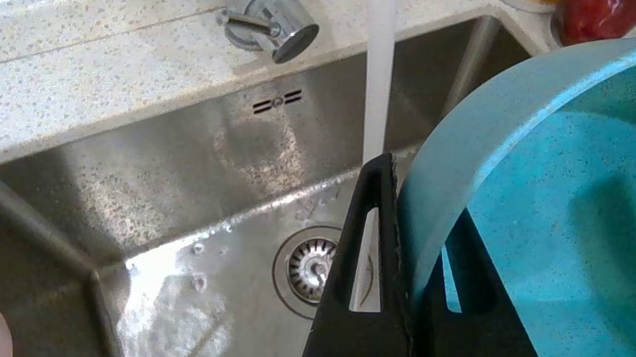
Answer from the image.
Question: Depth comparison between the drain strainer seen at (314,270) and the point at (339,13): which is farther? Reply in plain English.
Answer: The drain strainer seen at (314,270).

Question: Is the light blue bowl seen at (584,258) nearer than 67 mm to the camera or not? Reply YES or NO.
Answer: NO

Question: Where along the depth axis is the point at (556,173), counting from the camera? Reply in plain English.
Answer: Looks like 148 mm.

Question: So how far away from us is the point at (156,242) in this picture? Reply in plain English.
Answer: It's 544 mm away.

